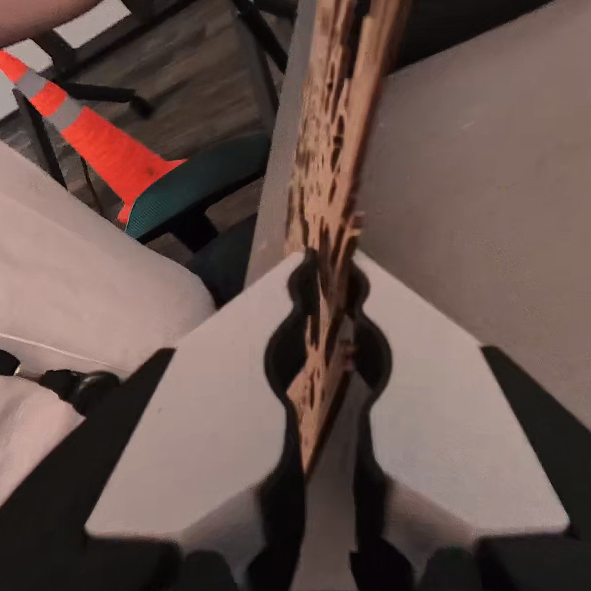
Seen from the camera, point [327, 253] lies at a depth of 5.2 inches.
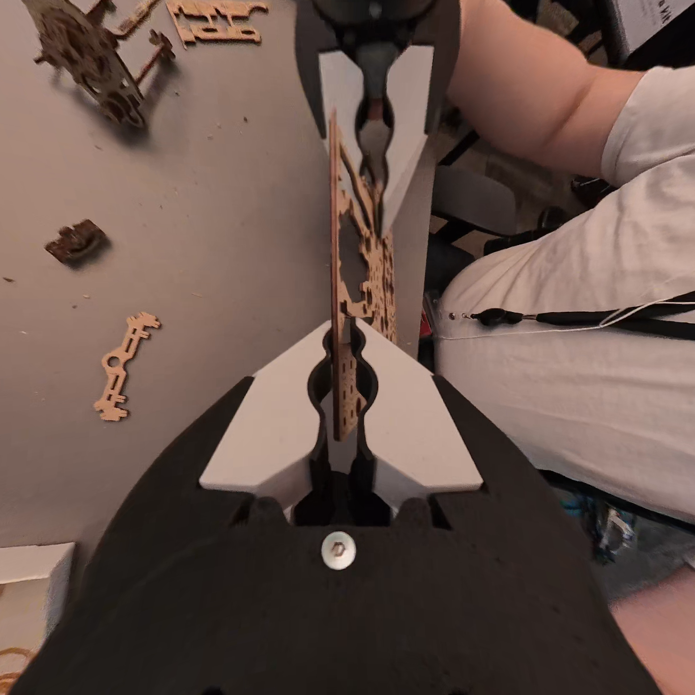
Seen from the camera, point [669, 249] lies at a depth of 10.5 inches.
